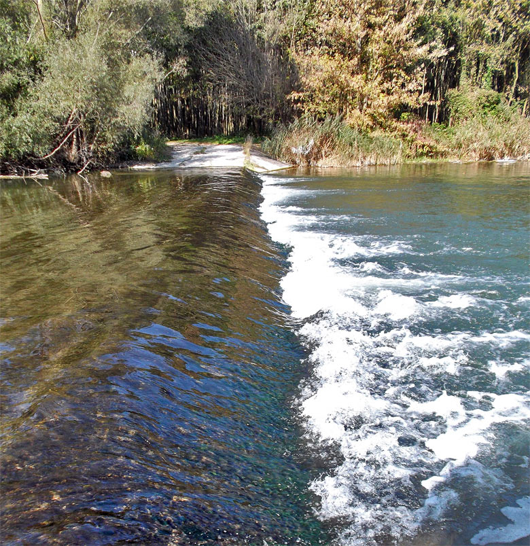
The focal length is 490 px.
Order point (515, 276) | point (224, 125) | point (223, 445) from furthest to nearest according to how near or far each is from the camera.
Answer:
point (224, 125)
point (515, 276)
point (223, 445)

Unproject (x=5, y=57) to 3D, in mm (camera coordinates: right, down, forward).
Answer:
(-8547, -7094, 16125)

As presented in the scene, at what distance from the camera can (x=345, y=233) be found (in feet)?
31.9

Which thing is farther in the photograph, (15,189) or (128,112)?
(128,112)

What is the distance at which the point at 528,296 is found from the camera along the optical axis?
623 centimetres

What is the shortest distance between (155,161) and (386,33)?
41.0 ft

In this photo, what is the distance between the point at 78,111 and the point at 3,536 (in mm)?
17067

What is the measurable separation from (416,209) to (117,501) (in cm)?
1047

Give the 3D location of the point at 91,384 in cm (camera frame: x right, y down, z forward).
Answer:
(-131, 85, 371)

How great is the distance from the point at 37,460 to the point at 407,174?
18.0m

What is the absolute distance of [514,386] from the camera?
424 cm

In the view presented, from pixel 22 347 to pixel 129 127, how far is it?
1549cm

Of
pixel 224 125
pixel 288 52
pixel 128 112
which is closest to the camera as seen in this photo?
pixel 128 112

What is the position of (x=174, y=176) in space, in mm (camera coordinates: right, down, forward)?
(-3118, -3354, 16984)

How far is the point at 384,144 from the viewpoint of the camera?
22.9 m

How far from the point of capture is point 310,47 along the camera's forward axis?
2611 centimetres

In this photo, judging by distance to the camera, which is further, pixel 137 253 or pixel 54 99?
pixel 54 99

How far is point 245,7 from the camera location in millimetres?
28328

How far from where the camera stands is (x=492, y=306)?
591cm

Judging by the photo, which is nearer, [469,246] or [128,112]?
[469,246]

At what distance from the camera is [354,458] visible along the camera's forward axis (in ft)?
11.1

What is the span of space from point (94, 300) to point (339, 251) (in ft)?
14.6

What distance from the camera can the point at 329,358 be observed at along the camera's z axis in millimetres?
4781
